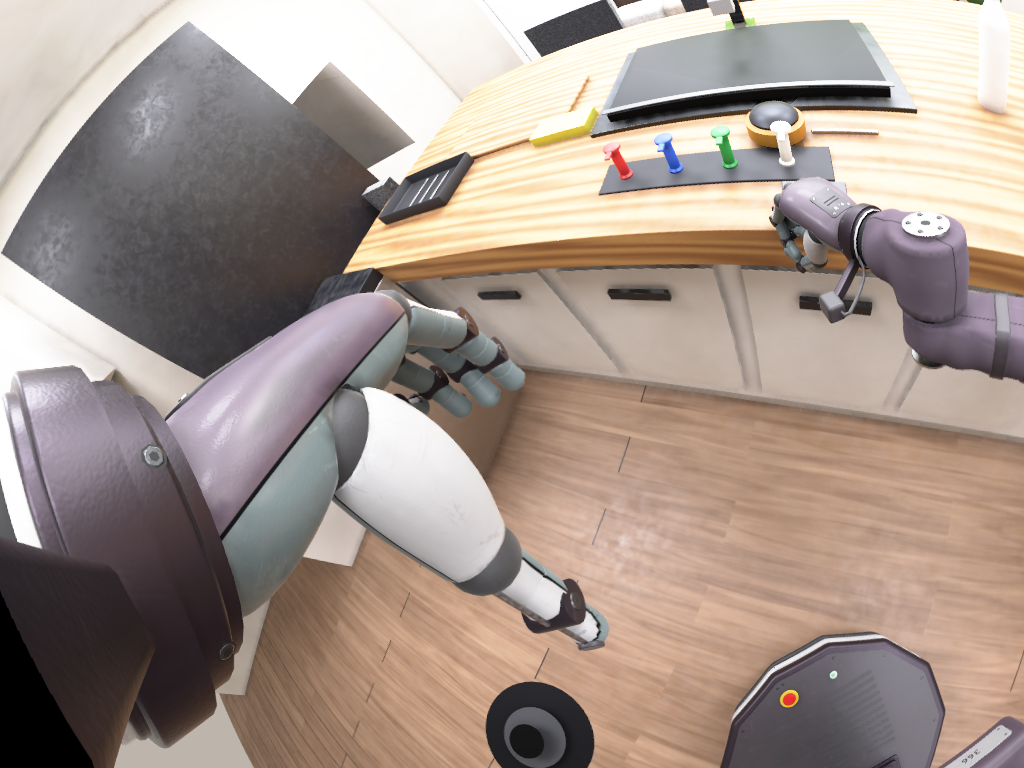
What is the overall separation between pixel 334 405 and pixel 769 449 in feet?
4.609

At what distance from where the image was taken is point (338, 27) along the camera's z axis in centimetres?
211.2

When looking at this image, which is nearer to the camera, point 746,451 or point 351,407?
point 351,407

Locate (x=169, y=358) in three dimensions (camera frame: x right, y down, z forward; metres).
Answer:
(-1.200, -0.089, 1.100)

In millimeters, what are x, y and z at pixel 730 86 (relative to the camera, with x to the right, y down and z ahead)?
(480, -654, 654)

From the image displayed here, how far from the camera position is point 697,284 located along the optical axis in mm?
821

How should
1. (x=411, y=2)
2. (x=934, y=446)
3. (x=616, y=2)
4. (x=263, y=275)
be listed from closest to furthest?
(x=934, y=446)
(x=263, y=275)
(x=616, y=2)
(x=411, y=2)

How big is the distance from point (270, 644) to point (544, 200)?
3193 millimetres

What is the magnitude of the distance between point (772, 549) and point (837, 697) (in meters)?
0.524

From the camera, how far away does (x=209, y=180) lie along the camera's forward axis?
3.584ft

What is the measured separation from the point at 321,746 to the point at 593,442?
2.363 metres

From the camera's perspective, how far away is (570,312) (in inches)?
46.93

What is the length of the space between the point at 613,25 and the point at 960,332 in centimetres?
216.3

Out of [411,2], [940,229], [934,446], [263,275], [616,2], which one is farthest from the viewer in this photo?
[411,2]

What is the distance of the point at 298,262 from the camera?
4.707 ft

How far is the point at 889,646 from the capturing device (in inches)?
20.97

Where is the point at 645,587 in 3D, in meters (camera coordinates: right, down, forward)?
(0.440, 0.670, 1.202)

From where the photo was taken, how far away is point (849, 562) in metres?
0.852

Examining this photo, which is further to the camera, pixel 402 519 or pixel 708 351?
pixel 708 351

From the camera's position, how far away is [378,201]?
159.5cm

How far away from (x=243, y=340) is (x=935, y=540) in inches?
95.10

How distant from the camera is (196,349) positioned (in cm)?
117.6

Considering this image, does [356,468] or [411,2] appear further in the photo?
[411,2]
